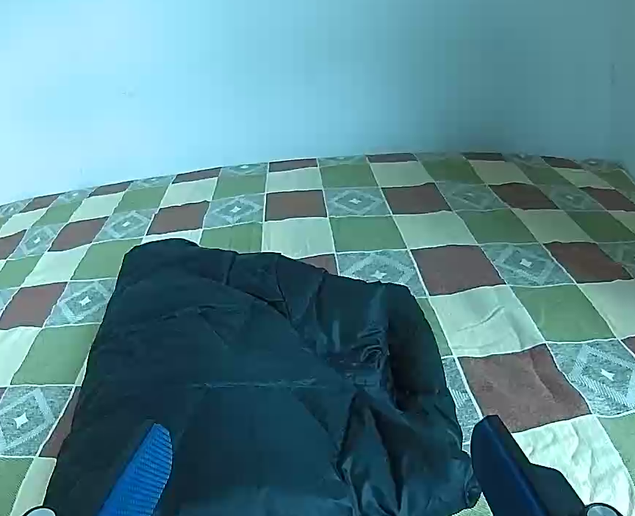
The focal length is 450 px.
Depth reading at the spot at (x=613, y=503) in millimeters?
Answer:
roughly 237 millimetres
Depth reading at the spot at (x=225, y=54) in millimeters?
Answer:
roughly 834 millimetres
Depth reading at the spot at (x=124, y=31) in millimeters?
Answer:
roughly 798 millimetres
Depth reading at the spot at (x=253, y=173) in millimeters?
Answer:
roughly 864 millimetres
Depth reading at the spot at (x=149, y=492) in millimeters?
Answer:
roughly 91 millimetres
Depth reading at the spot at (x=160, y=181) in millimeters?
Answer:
roughly 880 millimetres
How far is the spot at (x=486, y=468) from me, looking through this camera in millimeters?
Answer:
roughly 97 millimetres
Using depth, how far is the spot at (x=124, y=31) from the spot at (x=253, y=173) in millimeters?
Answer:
roughly 426 millimetres
